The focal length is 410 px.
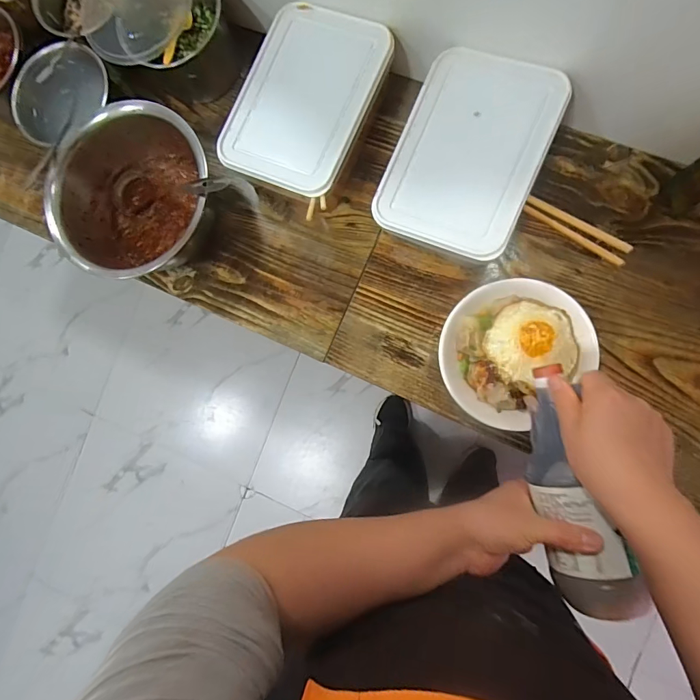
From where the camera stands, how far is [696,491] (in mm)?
461

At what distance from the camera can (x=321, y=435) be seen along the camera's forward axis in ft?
3.805

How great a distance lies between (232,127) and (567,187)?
0.410 metres

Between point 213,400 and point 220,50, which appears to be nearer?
point 220,50

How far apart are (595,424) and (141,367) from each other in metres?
1.253

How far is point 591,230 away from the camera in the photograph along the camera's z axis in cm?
39.1

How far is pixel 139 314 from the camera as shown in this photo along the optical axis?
1.241 meters

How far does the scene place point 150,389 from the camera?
49.89 inches

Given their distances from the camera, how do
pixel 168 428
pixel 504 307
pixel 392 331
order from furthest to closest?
pixel 168 428, pixel 392 331, pixel 504 307

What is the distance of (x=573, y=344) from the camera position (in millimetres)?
443

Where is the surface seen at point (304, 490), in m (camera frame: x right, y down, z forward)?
(-0.134, 0.413, 1.212)

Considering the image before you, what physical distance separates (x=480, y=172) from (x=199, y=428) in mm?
1084

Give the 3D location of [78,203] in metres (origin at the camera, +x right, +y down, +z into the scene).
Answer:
(-0.347, -0.188, 0.528)

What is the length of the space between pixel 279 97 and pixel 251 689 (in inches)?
21.64

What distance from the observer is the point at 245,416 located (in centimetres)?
126.2

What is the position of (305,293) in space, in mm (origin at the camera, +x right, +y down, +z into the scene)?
(-59, -74, 544)

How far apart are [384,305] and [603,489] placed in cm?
30.7

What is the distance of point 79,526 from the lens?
1276 millimetres

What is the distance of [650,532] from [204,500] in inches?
49.79

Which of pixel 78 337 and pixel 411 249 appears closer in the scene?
pixel 411 249

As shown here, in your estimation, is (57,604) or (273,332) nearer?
(273,332)

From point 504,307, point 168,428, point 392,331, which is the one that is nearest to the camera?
point 504,307

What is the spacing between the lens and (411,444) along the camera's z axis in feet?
3.593
